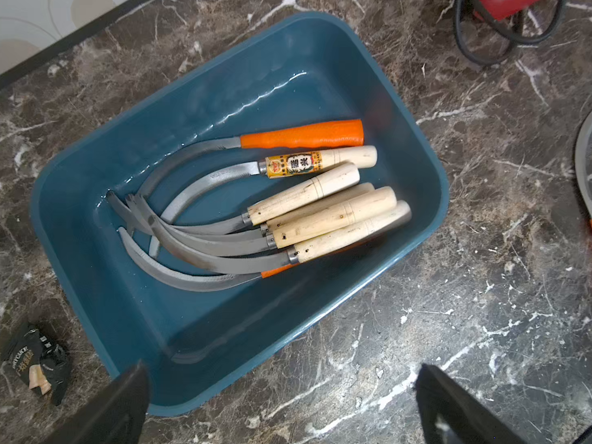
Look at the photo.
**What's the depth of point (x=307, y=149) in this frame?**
Around 332 millimetres

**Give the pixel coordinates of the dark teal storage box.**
(x=234, y=108)

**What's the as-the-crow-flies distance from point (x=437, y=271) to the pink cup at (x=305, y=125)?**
Not in view

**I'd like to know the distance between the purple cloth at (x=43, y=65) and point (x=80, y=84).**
Not in this picture

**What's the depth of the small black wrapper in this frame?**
Around 264 millimetres

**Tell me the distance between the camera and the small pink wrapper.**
No small pink wrapper in this image

